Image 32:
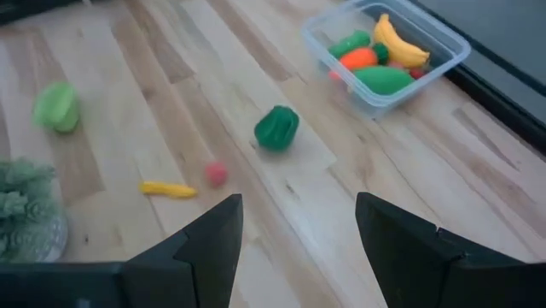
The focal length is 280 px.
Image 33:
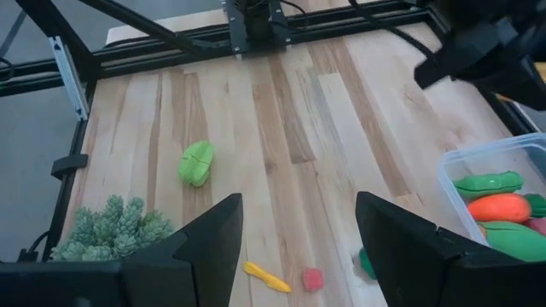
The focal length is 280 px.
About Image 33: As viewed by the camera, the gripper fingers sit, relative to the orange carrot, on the left.
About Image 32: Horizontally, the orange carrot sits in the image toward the right.
